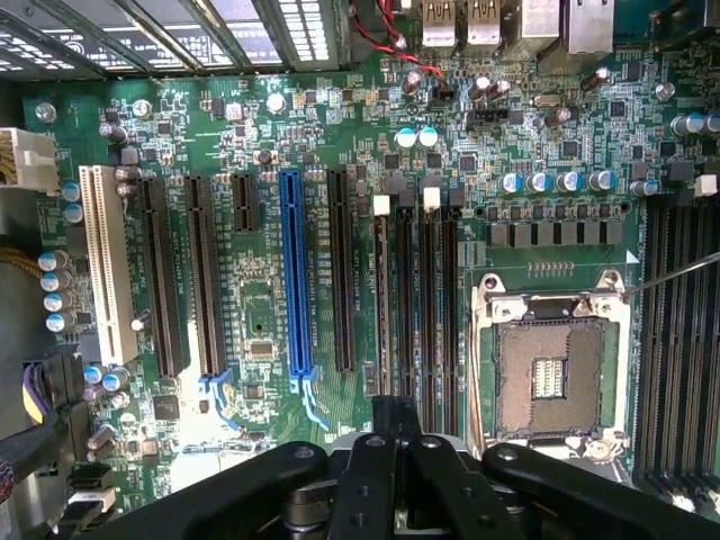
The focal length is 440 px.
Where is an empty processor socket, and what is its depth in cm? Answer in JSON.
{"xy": [551, 372], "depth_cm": 21.0}
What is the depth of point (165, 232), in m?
0.20
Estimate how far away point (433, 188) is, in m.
0.18
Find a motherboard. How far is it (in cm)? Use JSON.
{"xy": [260, 147], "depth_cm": 19.5}
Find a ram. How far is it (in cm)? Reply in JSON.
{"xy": [384, 326], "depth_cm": 20.5}
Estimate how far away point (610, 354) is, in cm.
20.9
